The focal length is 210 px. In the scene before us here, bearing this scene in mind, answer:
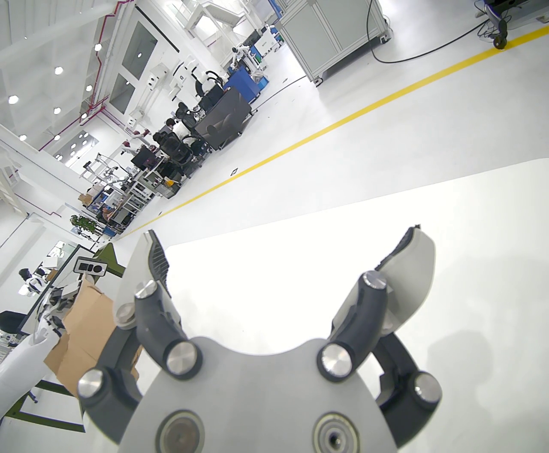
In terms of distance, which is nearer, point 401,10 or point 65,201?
point 401,10

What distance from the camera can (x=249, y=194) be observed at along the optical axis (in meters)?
2.135

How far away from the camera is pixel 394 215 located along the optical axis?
272mm

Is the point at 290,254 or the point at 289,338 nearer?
the point at 289,338

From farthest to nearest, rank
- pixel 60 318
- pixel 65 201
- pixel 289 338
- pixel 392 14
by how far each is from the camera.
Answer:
pixel 65 201 → pixel 392 14 → pixel 60 318 → pixel 289 338

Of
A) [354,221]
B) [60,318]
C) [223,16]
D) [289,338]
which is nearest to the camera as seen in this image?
[289,338]

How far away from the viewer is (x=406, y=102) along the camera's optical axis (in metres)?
1.325

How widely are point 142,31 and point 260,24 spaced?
10.614 feet

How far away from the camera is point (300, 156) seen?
1.897m

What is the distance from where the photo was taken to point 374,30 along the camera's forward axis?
2.072m

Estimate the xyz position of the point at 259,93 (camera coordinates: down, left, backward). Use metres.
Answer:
(-2.732, 0.179, -4.350)

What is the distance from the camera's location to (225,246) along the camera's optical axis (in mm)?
541

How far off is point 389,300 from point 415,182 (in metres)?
1.131

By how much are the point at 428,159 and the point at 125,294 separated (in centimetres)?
128.9

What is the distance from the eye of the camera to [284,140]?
7.730ft

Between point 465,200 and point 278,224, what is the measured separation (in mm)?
304

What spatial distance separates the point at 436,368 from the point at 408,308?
16.7 centimetres

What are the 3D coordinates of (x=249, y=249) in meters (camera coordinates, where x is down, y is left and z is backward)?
(0.068, 0.042, -0.463)

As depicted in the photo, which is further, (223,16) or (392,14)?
(223,16)

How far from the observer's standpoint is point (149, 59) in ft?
18.135

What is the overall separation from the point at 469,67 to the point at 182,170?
385.0cm

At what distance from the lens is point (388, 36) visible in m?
2.092

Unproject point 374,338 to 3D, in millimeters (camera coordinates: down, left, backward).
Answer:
(38, -34, -62)
